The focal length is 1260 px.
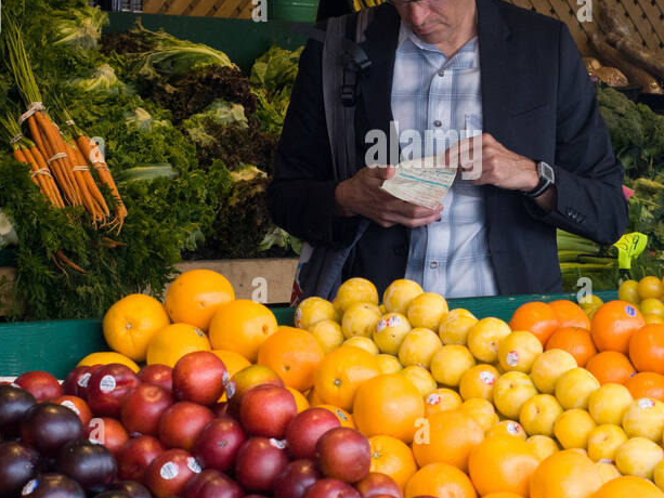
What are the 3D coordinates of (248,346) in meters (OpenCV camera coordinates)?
(-0.15, 0.17, 2.26)

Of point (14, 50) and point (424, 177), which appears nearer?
point (424, 177)

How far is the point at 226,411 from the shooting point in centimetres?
192

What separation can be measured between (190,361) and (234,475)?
26 centimetres

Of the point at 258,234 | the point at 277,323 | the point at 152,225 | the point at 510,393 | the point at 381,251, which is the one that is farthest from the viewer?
the point at 258,234

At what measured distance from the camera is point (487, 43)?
9.63ft

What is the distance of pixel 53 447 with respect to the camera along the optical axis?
1.75 meters

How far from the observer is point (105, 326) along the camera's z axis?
2.35 meters

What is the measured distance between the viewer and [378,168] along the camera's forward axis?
2.69 metres

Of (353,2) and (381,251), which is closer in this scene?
(381,251)

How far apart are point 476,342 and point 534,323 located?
0.70 feet

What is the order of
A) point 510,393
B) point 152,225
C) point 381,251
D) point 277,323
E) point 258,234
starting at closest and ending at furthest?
point 510,393
point 277,323
point 381,251
point 152,225
point 258,234

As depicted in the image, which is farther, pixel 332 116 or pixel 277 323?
pixel 332 116

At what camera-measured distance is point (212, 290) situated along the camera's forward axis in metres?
2.37

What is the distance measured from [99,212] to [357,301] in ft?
4.47

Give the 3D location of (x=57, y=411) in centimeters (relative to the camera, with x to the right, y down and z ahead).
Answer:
(-37, 22, 176)

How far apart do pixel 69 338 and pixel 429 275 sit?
924 millimetres

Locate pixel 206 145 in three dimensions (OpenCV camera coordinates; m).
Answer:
(-0.44, -0.36, 4.40)

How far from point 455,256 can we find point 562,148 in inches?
15.6

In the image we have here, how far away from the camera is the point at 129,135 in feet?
13.5

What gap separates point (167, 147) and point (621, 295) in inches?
71.4

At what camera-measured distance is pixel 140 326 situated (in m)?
2.30

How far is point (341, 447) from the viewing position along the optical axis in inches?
65.9
